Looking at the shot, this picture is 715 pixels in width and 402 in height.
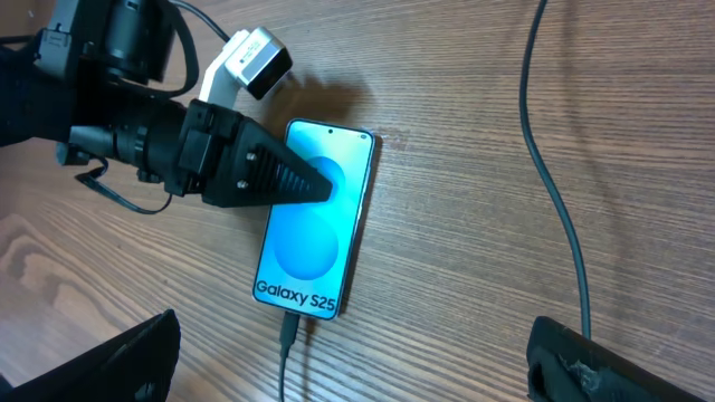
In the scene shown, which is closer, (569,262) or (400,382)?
(569,262)

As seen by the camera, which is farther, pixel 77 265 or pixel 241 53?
pixel 77 265

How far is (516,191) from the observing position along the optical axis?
0.736 ft

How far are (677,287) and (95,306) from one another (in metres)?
0.56

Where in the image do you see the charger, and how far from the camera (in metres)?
(292, 334), 0.285 metres

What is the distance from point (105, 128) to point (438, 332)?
26.9cm

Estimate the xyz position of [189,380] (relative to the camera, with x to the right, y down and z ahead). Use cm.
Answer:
(-15.8, 17.3, 34.6)

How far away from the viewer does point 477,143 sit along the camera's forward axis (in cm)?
24.0

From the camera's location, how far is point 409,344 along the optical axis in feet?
0.80

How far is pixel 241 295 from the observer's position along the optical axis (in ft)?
1.07

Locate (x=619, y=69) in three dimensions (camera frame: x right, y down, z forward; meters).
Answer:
(0.152, -0.075, 0.206)

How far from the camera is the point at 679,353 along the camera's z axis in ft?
0.58

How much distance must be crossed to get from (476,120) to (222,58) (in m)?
0.18

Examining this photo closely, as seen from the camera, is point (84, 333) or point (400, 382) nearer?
point (400, 382)

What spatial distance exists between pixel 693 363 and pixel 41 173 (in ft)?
2.55

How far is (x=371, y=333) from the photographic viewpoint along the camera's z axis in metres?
0.26

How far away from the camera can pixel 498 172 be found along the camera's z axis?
0.758 ft

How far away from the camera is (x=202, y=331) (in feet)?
1.13
